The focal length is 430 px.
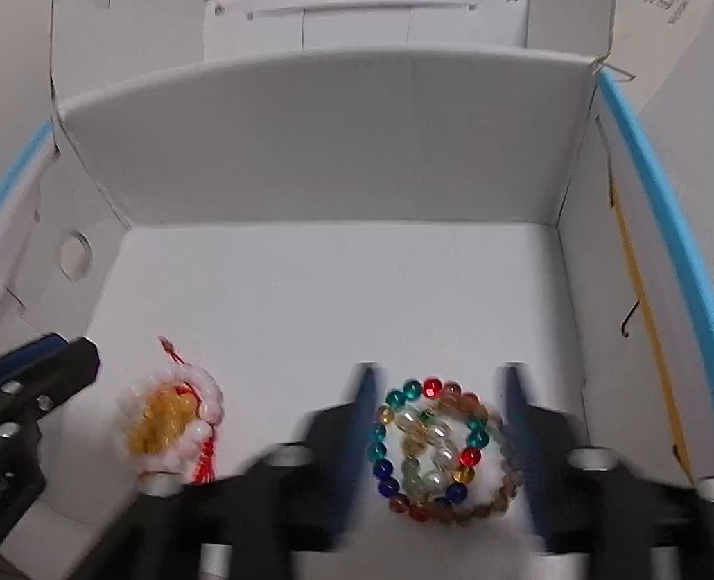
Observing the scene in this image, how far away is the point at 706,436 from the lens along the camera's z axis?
3.24 inches

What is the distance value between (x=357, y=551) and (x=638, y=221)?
0.186 meters

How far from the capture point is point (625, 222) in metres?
0.142

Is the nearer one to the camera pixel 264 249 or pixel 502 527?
pixel 502 527

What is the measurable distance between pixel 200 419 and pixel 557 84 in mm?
250

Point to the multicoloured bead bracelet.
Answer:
(428, 445)

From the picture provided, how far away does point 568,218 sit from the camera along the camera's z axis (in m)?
0.226

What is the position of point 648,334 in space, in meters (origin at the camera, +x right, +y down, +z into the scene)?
(0.100, 0.017, 0.124)

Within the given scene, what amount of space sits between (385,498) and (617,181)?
0.576 feet

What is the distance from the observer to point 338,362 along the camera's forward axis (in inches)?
8.95

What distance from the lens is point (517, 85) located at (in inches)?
7.09

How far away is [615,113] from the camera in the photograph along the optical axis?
5.71 inches

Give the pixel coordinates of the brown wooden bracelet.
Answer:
(497, 497)

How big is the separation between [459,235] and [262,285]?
128 millimetres

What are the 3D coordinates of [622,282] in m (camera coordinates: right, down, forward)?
(0.106, -0.002, 0.149)

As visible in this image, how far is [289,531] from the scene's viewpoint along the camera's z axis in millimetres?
68

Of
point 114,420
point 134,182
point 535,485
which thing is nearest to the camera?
point 535,485

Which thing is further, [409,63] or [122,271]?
[122,271]

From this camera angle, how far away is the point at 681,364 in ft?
0.327
